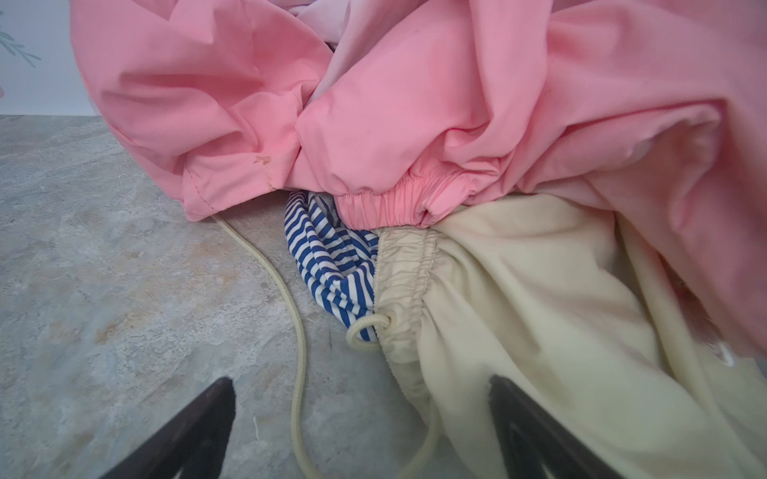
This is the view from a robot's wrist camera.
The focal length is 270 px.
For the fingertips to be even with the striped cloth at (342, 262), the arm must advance 10.4 cm.
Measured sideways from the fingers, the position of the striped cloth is 1.5 cm left.
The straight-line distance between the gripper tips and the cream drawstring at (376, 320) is 4.8 cm.
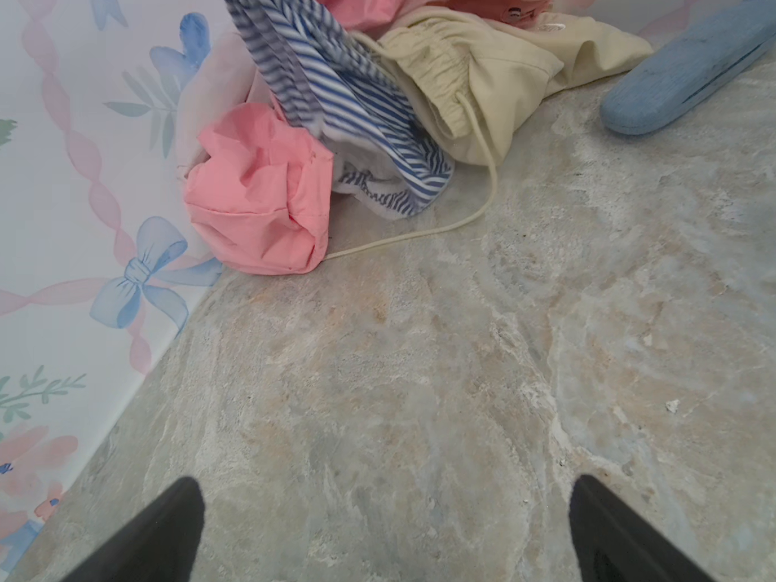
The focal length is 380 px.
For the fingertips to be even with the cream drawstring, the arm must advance 33.0 cm.
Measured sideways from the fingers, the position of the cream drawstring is 8.7 cm right.
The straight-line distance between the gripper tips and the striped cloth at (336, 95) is 29.7 cm.
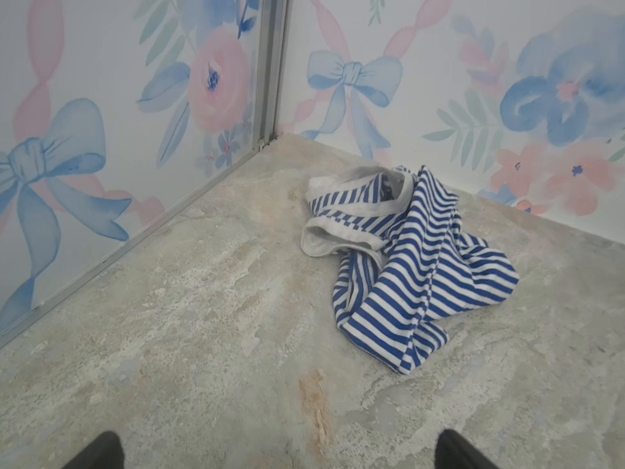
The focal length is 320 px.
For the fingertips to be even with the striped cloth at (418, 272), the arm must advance 16.2 cm.
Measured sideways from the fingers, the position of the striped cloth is 11.3 cm right.
